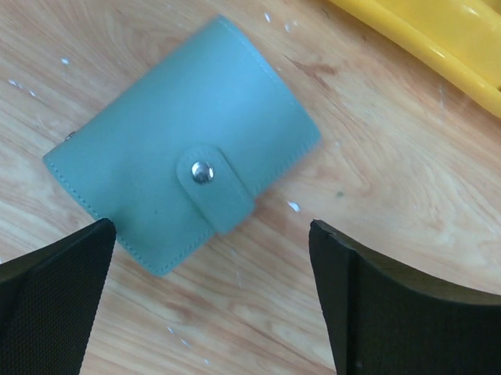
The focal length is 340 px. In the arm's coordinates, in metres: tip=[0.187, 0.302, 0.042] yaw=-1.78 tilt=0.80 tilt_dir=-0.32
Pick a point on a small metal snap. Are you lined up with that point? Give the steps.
Small metal snap: pixel (202, 172)
Spot straight below the gripper: (210, 227)
Gap right in the picture ≈ -0.003 m
Gap up in the picture ≈ 0.026 m
Picture right, in the arm's axes = (cos(yaw), sin(yaw)) = (cos(-1.78), sin(-1.78)) = (-0.208, -0.978)
Picture up, in the arm's axes = (-sin(yaw), cos(yaw)) = (0.978, -0.208)
Move = gap right × picture right + gap up × picture up = -0.003 × (-0.208, -0.978) + 0.026 × (0.978, -0.208) = (0.026, -0.002) m
New position = tip + move = (0.187, 0.302) + (0.026, -0.002) = (0.213, 0.300) m
Length of the move = √(0.026² + (-0.002)²) = 0.026 m
Lined up (within 0.02 m)? 0.026 ≥ 0.02, so no
